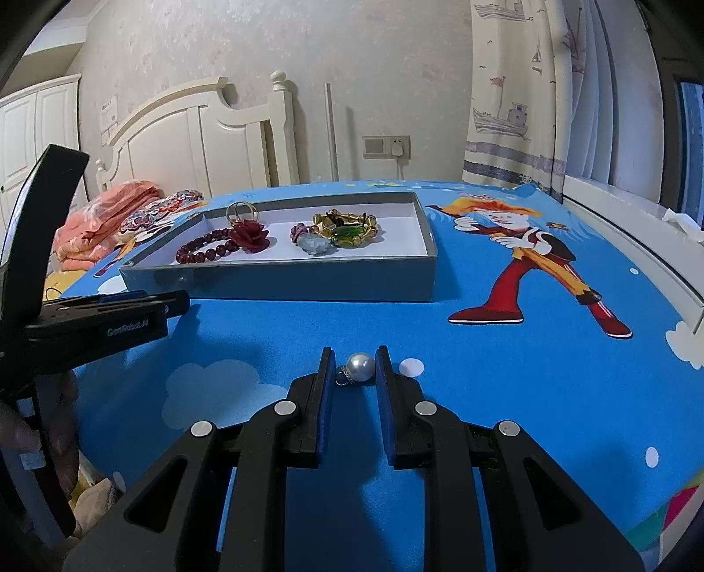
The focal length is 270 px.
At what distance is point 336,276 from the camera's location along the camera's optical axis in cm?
16.8

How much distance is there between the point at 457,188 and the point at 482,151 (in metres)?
0.247

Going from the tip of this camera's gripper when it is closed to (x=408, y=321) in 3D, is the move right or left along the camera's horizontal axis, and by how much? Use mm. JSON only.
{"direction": "right", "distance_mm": 31}

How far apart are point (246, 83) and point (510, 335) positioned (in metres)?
1.238

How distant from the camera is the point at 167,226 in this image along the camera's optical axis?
16.63 inches

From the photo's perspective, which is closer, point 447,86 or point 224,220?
point 224,220

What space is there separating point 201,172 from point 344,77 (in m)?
0.755

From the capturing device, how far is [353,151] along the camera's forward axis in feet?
3.038

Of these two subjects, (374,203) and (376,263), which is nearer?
(376,263)

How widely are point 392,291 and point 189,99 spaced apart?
4.341 ft

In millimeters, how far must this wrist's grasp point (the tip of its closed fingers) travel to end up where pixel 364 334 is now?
27

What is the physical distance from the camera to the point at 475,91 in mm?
548

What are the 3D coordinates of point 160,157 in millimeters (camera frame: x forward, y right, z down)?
(1002, -991, -683)

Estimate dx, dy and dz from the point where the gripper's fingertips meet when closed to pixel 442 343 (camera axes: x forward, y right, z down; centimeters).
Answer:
(1.1, 4.7, -0.8)

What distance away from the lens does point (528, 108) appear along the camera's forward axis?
46.1 centimetres

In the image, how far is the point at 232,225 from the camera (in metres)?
0.307

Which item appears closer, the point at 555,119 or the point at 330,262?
the point at 330,262

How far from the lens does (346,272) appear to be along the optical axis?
0.165 m

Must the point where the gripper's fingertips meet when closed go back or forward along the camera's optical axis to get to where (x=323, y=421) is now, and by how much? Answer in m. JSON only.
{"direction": "back", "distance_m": 0.054}

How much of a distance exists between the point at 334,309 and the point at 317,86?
101.0 centimetres

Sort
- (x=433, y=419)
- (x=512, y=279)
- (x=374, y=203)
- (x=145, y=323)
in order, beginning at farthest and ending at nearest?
(x=374, y=203)
(x=512, y=279)
(x=145, y=323)
(x=433, y=419)

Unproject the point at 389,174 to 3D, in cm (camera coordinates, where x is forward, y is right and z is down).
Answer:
(94.9, 13.4, -43.6)

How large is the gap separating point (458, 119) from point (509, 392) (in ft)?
3.261

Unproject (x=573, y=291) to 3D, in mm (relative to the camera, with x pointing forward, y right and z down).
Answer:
(166, 177, 0)

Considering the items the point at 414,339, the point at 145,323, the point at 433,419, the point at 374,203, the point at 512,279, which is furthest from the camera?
the point at 374,203

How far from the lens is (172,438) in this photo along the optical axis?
0.310 feet

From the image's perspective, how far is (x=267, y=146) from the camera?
93.3cm
